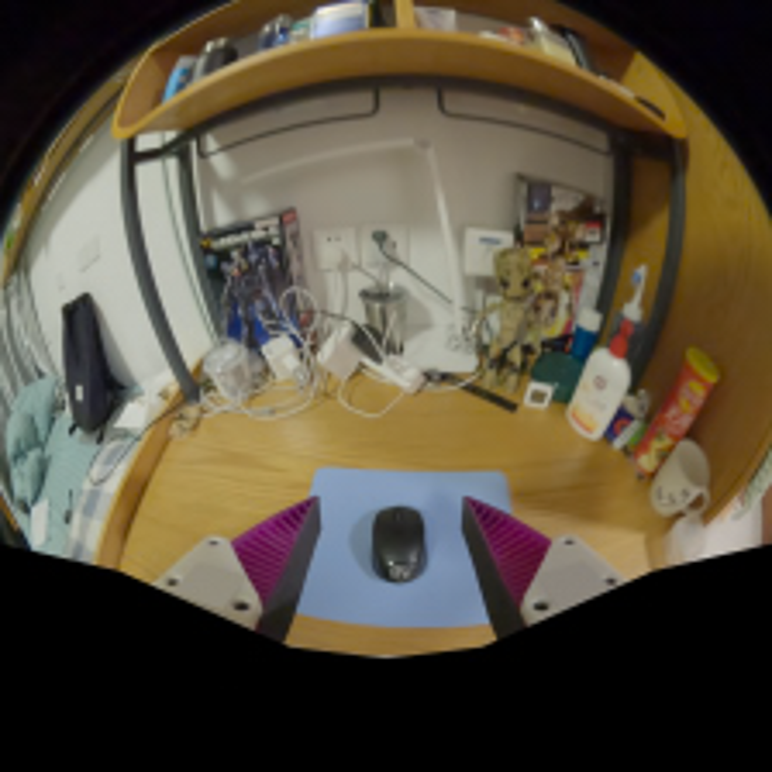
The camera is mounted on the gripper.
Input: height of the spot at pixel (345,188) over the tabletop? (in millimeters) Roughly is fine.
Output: Its height is 329 millimetres.
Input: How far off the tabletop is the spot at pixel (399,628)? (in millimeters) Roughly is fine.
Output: It's 0 millimetres up.
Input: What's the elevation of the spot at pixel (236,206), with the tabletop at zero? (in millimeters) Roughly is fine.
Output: Its height is 337 millimetres.
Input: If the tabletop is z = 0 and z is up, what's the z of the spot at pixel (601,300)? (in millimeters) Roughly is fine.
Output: Its height is 142 millimetres.
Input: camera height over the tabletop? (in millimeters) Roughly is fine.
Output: It's 352 millimetres up.
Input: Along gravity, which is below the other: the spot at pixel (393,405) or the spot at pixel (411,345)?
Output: The spot at pixel (393,405) is lower.
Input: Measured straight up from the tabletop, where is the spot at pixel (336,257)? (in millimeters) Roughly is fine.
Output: It's 191 millimetres up.
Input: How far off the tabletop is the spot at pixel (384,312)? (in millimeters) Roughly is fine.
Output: Its height is 111 millimetres.
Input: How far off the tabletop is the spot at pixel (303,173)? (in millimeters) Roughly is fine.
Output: It's 374 millimetres up.
